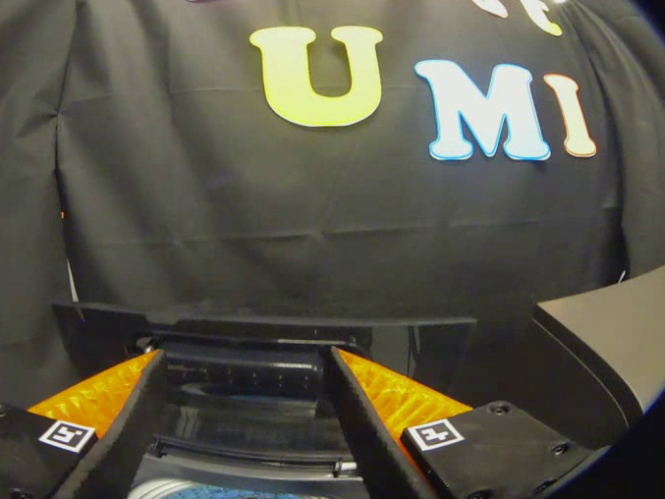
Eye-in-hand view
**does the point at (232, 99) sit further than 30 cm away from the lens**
Yep.

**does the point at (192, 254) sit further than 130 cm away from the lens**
Nope.

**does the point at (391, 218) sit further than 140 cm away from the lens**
Nope.

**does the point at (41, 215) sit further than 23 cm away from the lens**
Yep.

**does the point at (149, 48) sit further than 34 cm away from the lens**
Yep.

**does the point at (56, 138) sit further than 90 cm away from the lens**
Nope.

